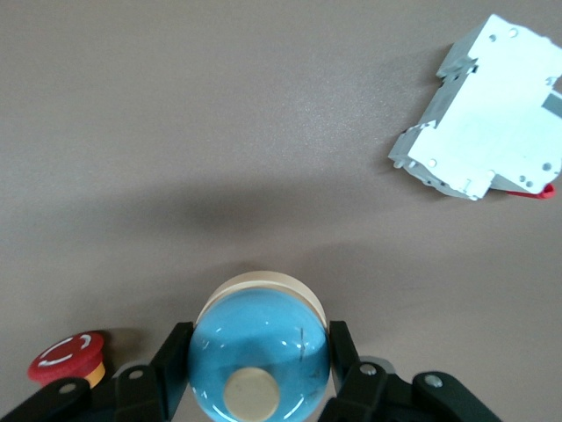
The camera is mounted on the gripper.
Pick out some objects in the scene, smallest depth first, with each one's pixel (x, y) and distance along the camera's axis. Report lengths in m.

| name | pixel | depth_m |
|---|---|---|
| white circuit breaker | [494, 120] | 0.158 |
| red emergency stop button | [80, 354] | 0.189 |

